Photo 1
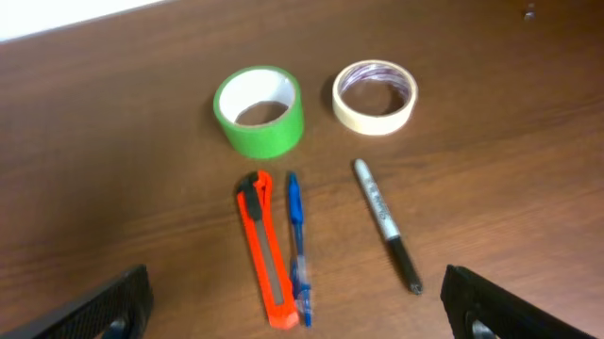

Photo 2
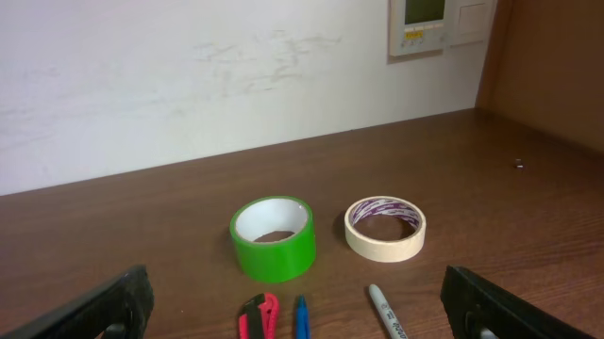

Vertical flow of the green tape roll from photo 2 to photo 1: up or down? up
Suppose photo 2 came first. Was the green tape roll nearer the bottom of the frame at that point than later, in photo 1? yes
